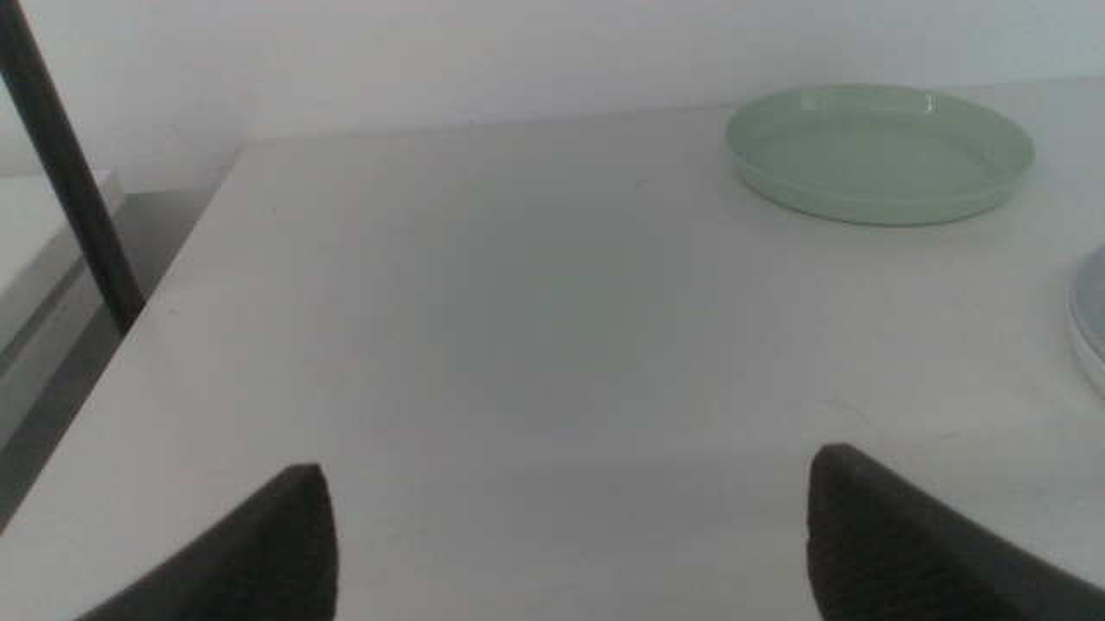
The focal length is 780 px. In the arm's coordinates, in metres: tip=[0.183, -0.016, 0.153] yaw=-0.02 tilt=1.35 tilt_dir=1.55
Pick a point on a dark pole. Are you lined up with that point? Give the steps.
Dark pole: at (31, 92)
Where the gripper would land, going straight down: below the picture
Gap right in the picture ≈ -0.235 m
Gap up in the picture ≈ 0.268 m
Picture right, in the arm's axes = (cos(yaw), sin(yaw)) = (cos(-0.02), sin(-0.02)) = (1.000, -0.020)
Picture up, in the arm's axes = (-sin(yaw), cos(yaw)) = (0.020, 1.000)
Move = gap right × picture right + gap up × picture up = -0.235 × (1.000, -0.020) + 0.268 × (0.020, 1.000) = (-0.230, 0.273) m
New position = tip + move = (0.183, -0.016) + (-0.230, 0.273) = (-0.047, 0.257) m
Distance to move = √((-0.230)² + 0.273²) = 0.357 m
Lined up (within 0.02 m)? 0.357 ≥ 0.02, so no
